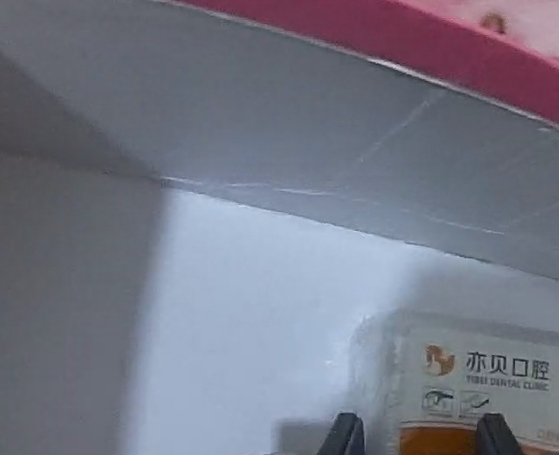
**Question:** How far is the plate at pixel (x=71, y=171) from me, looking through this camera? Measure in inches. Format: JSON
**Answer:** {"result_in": null}

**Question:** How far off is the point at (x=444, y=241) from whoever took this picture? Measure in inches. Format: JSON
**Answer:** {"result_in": 7.4}

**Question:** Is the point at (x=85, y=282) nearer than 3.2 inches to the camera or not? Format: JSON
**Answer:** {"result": false}

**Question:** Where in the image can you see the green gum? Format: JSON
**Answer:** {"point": null}

